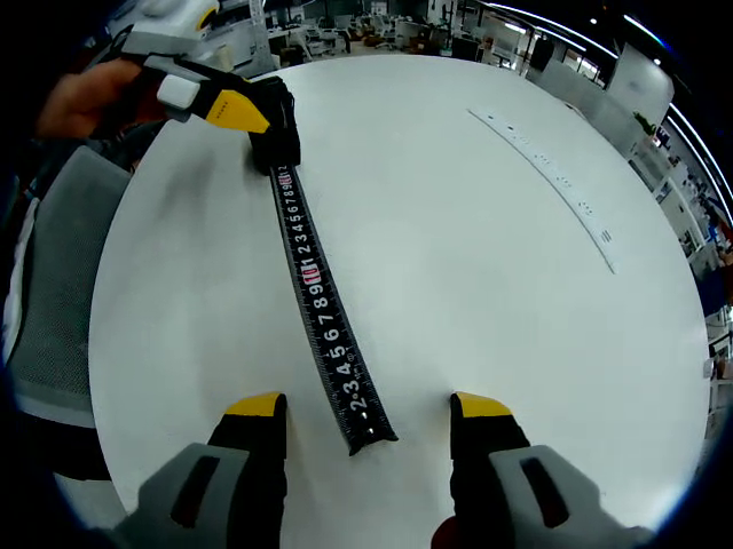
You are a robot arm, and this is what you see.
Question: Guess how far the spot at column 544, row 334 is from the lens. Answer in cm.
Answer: ~13.9 centimetres

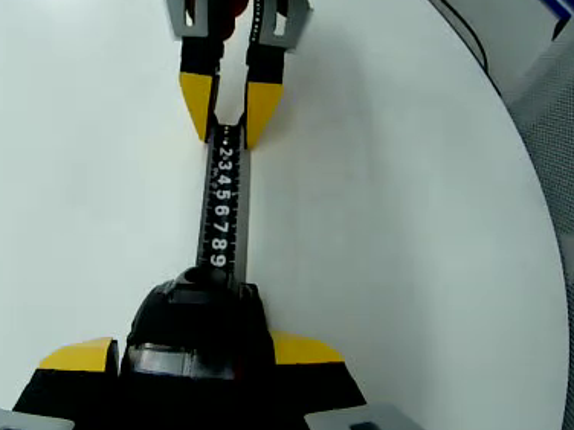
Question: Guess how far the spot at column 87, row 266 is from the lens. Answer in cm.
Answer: ~16.4 centimetres

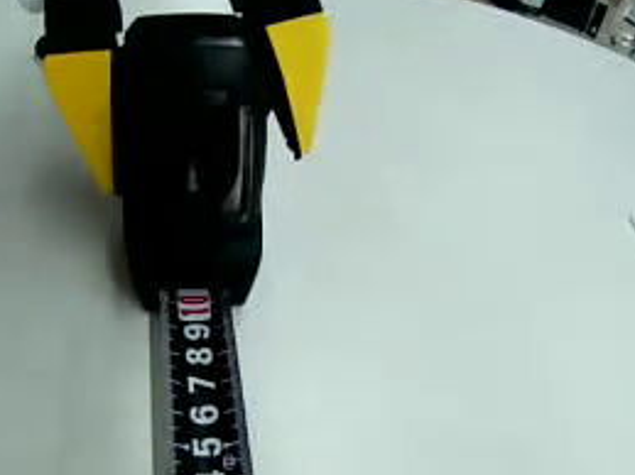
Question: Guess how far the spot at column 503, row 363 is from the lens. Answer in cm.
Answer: ~18.8 centimetres

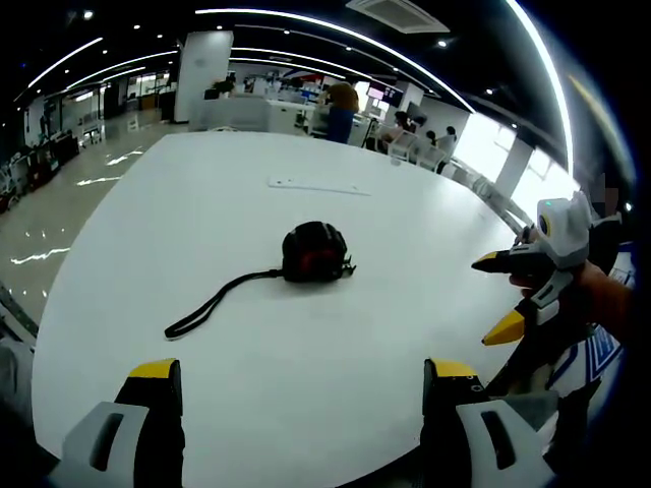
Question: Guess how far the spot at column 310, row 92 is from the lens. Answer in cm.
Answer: ~453.3 centimetres

